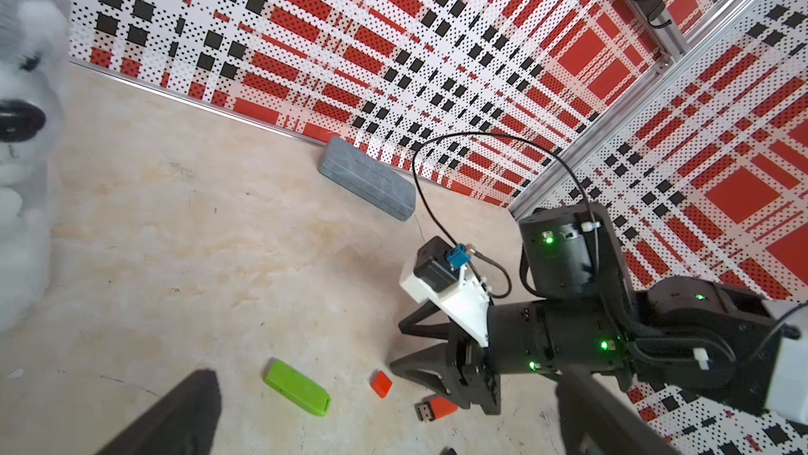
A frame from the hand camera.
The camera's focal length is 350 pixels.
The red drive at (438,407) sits 31.8 centimeters from the gripper's fingertips.
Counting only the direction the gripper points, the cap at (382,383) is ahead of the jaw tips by 16.6 centimeters.
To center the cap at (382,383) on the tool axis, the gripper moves 0.3 centimeters left and 22.9 centimeters down.
